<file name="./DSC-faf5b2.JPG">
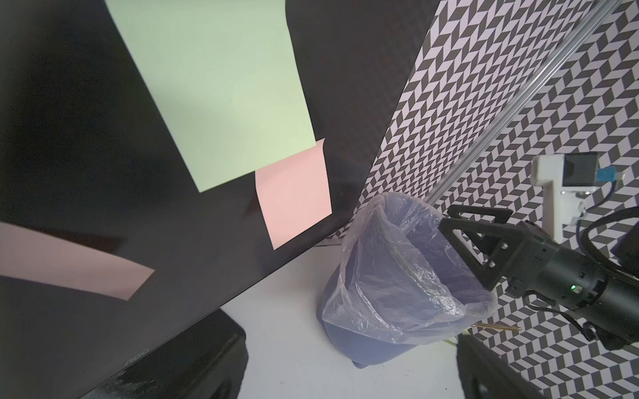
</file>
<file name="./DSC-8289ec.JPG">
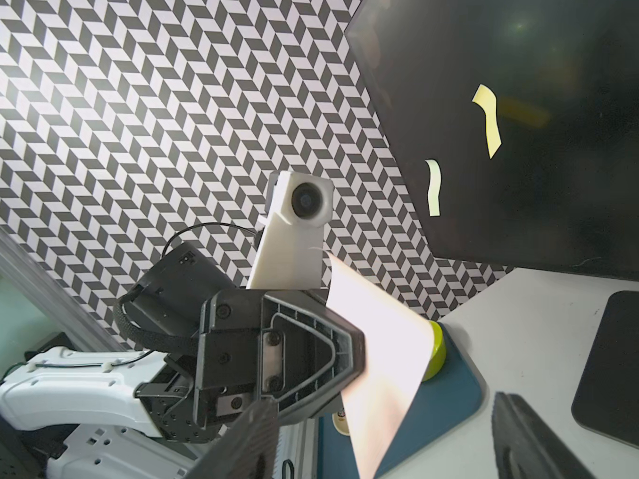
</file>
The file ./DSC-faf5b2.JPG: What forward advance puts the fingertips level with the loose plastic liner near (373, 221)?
22.6 cm
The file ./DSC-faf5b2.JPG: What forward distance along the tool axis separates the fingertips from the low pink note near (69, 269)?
1.6 cm
